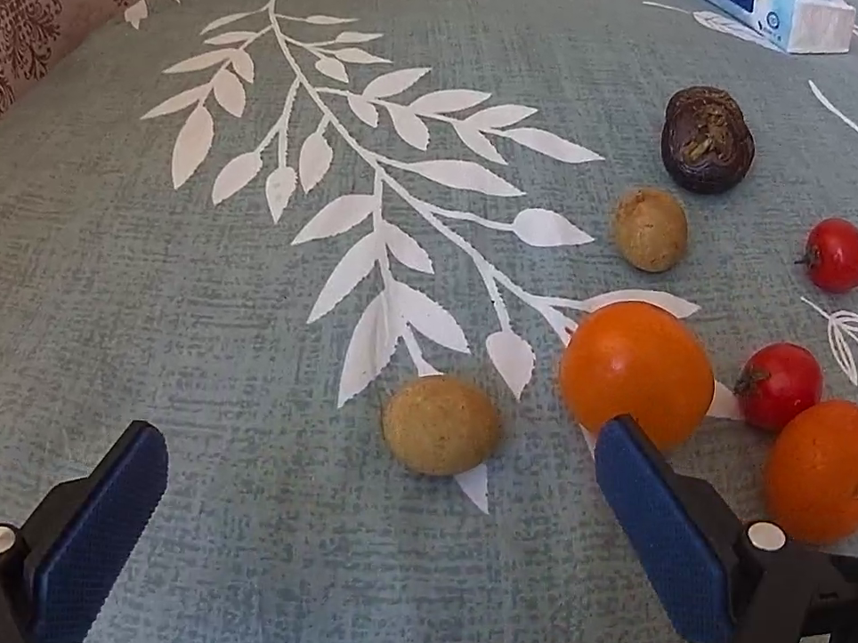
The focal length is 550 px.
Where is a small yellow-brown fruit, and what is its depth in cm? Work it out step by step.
Pixel: (441, 425)
Opposite edges: (382, 426), (500, 426)
Apparent span = 500 - 382 = 118 px
Real span: about 2.9 cm
Distance = focal length * real span / apparent span = 550 * 2.9 / 118 = 13.5 cm
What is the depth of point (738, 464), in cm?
12.4
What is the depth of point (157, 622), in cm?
10.5
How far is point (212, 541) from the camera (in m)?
0.122
